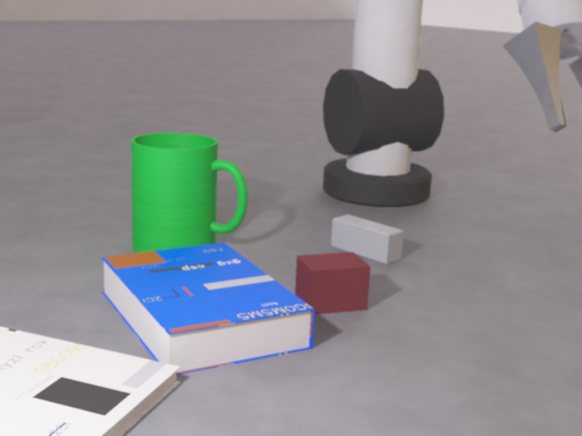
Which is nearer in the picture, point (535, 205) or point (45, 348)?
point (45, 348)

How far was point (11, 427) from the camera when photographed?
1.572 feet

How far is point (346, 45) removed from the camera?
3.583m

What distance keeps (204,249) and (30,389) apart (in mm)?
249

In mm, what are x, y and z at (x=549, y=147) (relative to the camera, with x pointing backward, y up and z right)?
(-1476, 128, 468)

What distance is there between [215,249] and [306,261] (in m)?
0.092

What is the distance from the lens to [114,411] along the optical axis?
0.501 metres

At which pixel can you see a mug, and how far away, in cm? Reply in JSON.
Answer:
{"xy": [178, 192], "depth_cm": 78.9}

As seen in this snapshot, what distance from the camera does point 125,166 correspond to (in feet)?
3.886

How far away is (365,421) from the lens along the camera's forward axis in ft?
1.732

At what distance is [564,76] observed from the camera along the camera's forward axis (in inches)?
106.67

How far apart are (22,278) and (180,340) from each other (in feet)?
0.787

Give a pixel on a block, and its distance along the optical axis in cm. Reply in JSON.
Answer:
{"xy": [333, 282], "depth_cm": 68.8}

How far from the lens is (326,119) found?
1.085 meters

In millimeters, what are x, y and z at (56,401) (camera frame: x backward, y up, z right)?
(-511, -115, -147)

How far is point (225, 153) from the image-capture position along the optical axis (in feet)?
4.263

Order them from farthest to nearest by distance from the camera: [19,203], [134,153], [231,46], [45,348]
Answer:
[231,46], [19,203], [134,153], [45,348]

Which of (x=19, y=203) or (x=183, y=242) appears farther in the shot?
(x=19, y=203)

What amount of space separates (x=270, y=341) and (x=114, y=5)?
4334 mm
